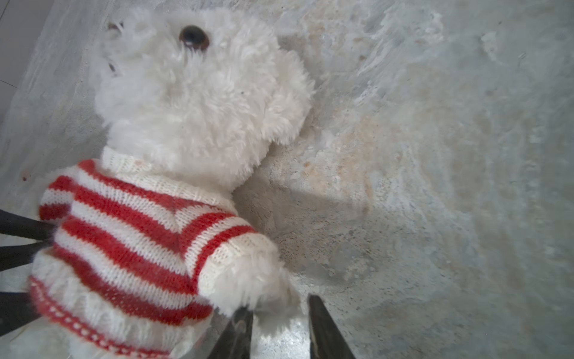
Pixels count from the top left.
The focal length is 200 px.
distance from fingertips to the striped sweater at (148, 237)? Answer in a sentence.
The distance from the fingertips to the striped sweater is 7.0cm.
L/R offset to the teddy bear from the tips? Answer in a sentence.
In the left-right direction, the teddy bear is displaced from the claw by 5.8cm to the left.
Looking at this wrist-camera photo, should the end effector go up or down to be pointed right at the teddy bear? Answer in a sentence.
In this camera frame, the fingers aim at the teddy bear once they move up.
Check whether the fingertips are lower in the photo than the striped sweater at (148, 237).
Yes.
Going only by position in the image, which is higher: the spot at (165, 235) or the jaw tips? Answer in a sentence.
The spot at (165, 235) is higher in the image.
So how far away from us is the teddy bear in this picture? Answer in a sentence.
In camera coordinates, the teddy bear has a depth of 9.9cm.
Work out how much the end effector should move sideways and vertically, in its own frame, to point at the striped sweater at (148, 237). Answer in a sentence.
The in-plane displacement from the gripper axis to the striped sweater at (148, 237) amounts to 6.3cm to the left and 2.3cm up.
